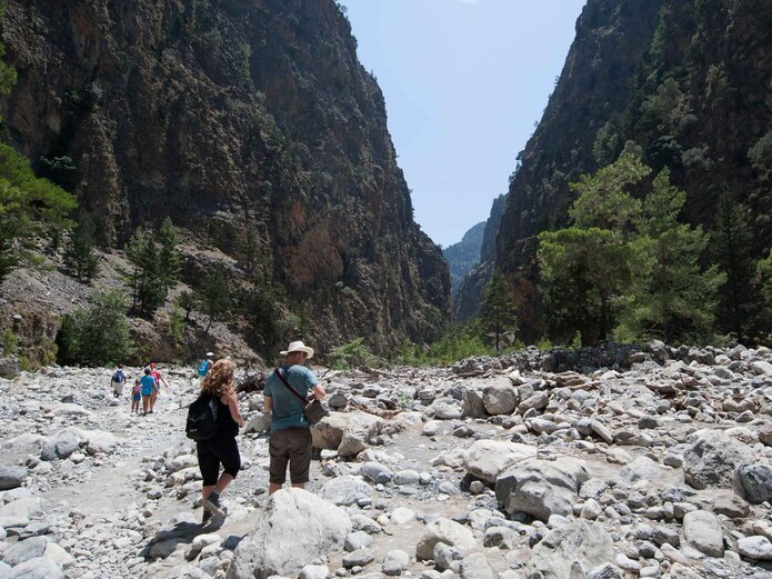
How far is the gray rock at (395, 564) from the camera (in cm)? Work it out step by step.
Opposite edges: (382, 562), (409, 562)
Actual span: about 21.2 cm
Span in pixels = 409 - 382 = 27 px
Focal length: about 480 px
Depth = focal length * actual span / span in pixels = 480 * 21.2 / 27 = 376.9 cm
